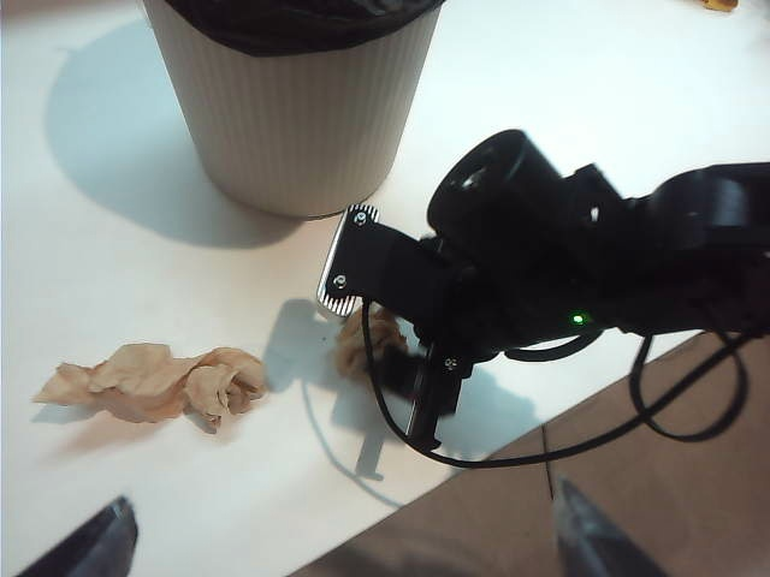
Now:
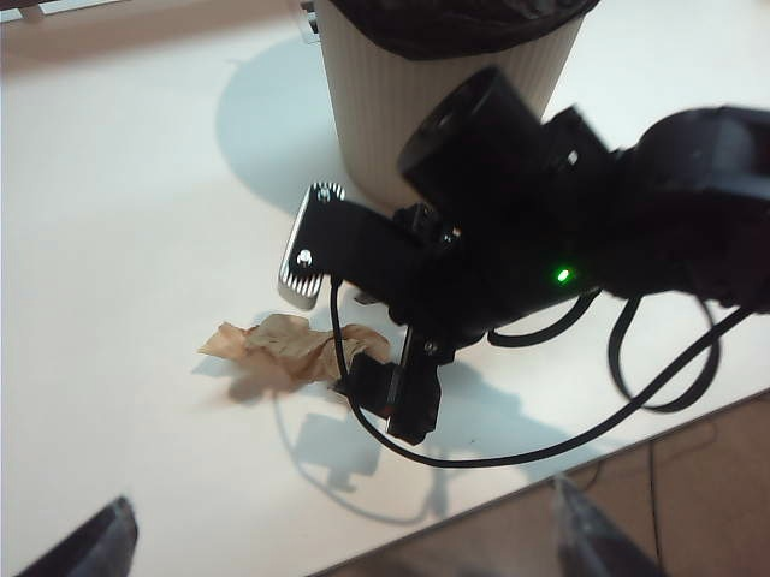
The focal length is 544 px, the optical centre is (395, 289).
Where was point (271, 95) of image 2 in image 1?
[111, 87]
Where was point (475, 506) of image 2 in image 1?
[366, 529]
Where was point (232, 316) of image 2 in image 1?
[76, 354]
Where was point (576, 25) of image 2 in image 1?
[432, 18]
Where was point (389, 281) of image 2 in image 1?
moved
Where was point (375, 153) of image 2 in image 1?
[232, 155]
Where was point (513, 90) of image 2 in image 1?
moved
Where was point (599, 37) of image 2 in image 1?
[466, 23]
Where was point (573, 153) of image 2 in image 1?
moved
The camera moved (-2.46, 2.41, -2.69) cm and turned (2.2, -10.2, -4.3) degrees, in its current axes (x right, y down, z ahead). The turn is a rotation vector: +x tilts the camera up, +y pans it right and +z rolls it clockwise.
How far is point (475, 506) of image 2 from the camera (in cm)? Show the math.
Same point in image 1: (366, 529)
Lens distortion: small
Without the rotation = (366, 529) rotated by (-2.2, 10.2, 4.3) degrees = (444, 556)
Disparity in y = 556 - 506 = 50 px
Pixels from centre = 556 - 289 = 267 px
Depth = (focal length * move down - pixels from centre * move ahead) / disparity = (544 * 2.41 - 267 * (-2.69)) / 50 = (1311.04 - (-718.23)) / 50 = 2029.27 / 50 = 40.6 cm
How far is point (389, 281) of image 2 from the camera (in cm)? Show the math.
Same point in image 1: it moved, so can't triangulate
Depth: about 29.8 cm
